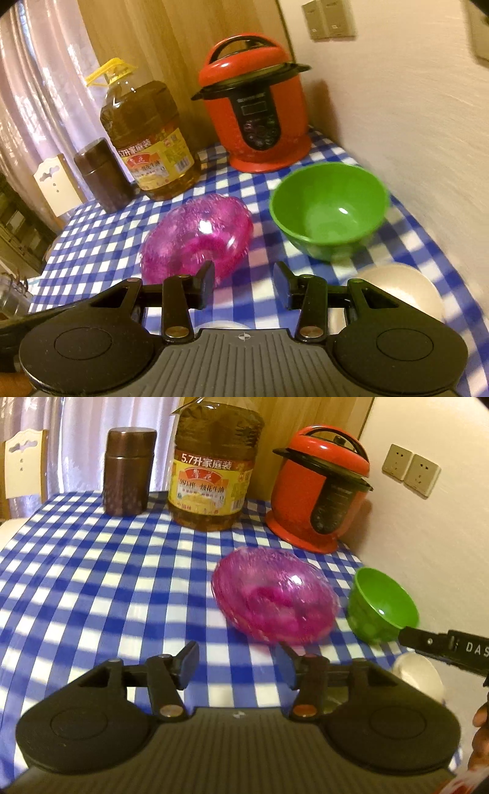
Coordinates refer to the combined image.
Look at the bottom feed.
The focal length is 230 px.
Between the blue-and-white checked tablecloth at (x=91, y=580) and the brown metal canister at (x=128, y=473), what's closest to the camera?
The blue-and-white checked tablecloth

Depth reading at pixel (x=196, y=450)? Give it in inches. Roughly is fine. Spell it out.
Fourteen inches

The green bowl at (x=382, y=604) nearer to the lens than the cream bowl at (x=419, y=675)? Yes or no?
No

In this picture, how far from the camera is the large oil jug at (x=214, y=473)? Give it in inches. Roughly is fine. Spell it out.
Fifteen inches

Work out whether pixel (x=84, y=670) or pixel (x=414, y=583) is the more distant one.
Pixel (x=414, y=583)

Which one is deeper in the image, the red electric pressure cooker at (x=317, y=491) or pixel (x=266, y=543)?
Pixel (x=266, y=543)

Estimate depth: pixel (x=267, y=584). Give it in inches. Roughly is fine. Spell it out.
Fifteen inches

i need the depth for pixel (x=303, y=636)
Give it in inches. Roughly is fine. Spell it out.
Eleven inches

